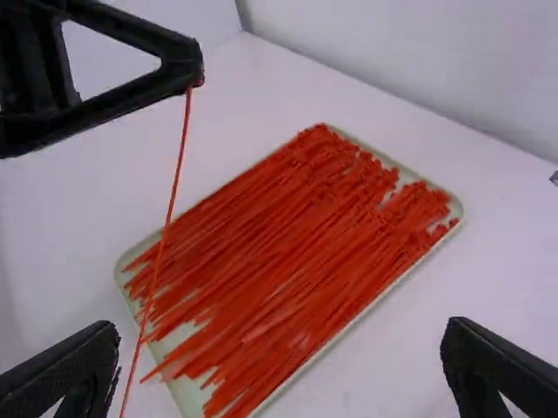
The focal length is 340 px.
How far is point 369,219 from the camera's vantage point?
40.3cm

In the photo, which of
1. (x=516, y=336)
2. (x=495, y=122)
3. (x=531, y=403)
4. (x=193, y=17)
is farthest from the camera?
(x=193, y=17)

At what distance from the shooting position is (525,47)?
391 millimetres

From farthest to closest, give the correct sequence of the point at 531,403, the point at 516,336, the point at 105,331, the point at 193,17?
1. the point at 193,17
2. the point at 516,336
3. the point at 105,331
4. the point at 531,403

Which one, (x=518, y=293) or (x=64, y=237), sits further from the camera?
(x=64, y=237)

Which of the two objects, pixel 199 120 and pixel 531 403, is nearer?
pixel 531 403

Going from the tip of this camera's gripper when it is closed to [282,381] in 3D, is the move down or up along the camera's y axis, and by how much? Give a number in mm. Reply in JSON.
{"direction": "down", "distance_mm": 123}

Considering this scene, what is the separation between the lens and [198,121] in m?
0.617

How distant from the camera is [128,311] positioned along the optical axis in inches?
15.77

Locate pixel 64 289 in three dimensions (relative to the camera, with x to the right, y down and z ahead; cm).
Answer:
(-27.9, 9.9, 43.9)

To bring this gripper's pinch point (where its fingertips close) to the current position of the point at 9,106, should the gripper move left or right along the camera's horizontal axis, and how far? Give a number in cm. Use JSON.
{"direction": "left", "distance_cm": 10.2}

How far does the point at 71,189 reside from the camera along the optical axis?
1.855 ft

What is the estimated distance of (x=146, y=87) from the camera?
13.4 centimetres

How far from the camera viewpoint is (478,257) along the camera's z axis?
14.29 inches

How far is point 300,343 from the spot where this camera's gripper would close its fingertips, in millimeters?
259

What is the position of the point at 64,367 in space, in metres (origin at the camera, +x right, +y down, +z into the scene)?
(-0.046, 0.033, 0.072)

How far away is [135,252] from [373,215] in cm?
30.9

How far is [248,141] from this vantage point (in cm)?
55.4

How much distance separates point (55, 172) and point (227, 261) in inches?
16.17

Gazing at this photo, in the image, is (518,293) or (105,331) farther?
(518,293)

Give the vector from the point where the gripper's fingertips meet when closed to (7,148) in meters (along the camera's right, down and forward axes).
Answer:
(-0.102, -0.059, 0.031)

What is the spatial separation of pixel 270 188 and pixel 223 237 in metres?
0.094

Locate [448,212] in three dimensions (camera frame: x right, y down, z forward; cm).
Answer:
(19.6, 0.0, 39.7)

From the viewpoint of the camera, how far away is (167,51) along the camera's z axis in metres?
0.131

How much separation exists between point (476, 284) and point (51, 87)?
38.1 centimetres

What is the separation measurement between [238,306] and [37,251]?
33.2cm

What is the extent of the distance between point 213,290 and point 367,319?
17.3cm
